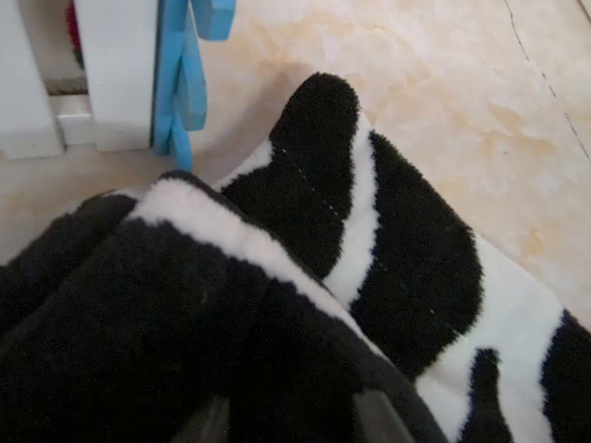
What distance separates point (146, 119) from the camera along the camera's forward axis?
0.473 ft

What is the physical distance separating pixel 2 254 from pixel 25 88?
54 mm

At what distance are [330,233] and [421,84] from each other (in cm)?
11.2

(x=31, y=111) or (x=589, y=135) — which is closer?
(x=31, y=111)

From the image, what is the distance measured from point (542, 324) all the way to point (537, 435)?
0.044 m

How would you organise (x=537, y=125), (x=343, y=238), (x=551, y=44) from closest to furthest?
1. (x=343, y=238)
2. (x=537, y=125)
3. (x=551, y=44)

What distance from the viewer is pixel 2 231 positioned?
0.453 feet

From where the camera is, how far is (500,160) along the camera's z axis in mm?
233

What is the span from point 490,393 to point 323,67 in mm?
158

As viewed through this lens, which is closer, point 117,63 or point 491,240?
point 117,63

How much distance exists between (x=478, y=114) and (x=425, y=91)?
0.036 m

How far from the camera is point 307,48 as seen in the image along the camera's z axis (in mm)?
208

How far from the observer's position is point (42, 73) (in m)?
0.124

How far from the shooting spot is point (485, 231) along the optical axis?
0.697 ft

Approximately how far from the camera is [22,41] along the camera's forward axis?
0.329 feet

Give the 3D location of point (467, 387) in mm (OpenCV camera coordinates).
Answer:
(70, 62, 176)

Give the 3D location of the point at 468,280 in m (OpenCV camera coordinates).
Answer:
(0.077, 0.024, 0.189)

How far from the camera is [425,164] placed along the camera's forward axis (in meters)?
0.212

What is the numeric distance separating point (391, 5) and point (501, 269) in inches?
6.02

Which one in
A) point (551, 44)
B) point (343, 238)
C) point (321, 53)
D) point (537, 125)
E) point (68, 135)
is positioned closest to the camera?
point (68, 135)

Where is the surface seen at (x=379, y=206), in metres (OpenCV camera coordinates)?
(0.037, -0.007, 0.183)

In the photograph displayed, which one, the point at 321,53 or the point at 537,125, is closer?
the point at 321,53

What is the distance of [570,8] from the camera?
306 mm
